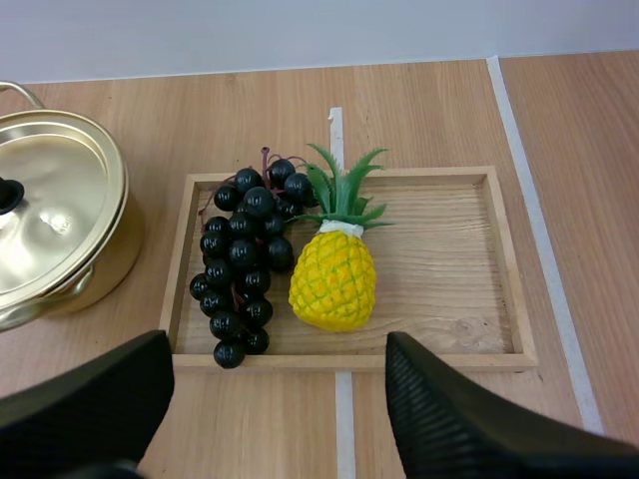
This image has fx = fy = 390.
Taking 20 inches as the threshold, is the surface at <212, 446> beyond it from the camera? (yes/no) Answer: no
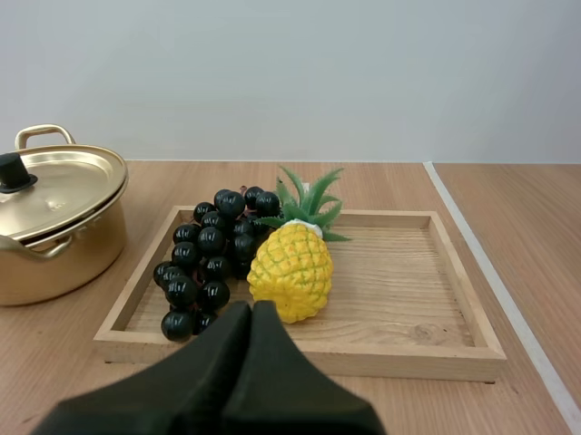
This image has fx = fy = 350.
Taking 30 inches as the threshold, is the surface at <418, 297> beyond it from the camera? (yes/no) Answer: no
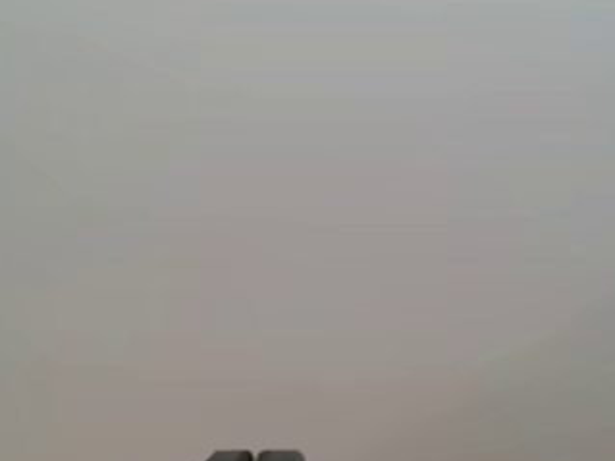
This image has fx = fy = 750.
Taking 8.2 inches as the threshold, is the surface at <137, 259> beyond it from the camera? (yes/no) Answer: yes
